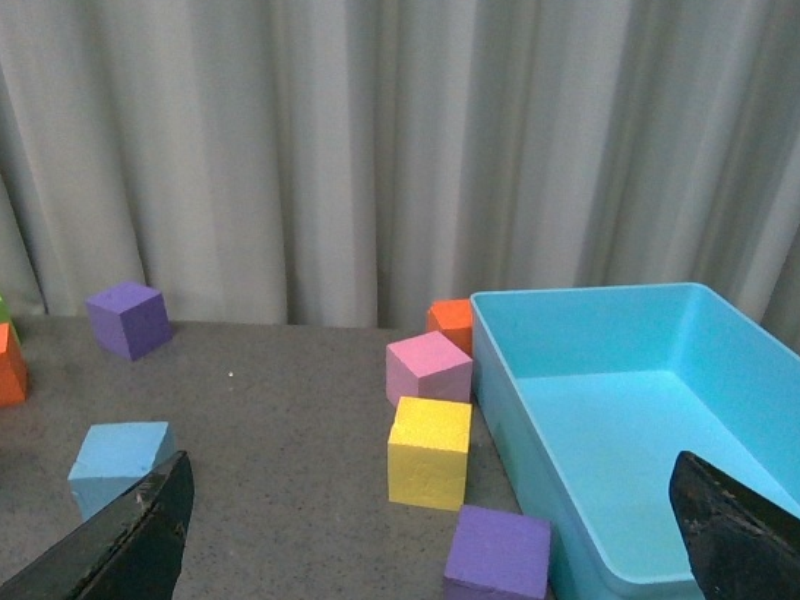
(1) What forward distance along the gripper's axis separates the fingertips from the blue block at <119, 454>, in inches? Round it. Tell me briefly.
Solution: Approximately 10 inches.
(2) Which side of the fingers is the blue block at <119, 454> on, and how far over, in inches? Round it. Tell me briefly.
Solution: About 8 inches left.
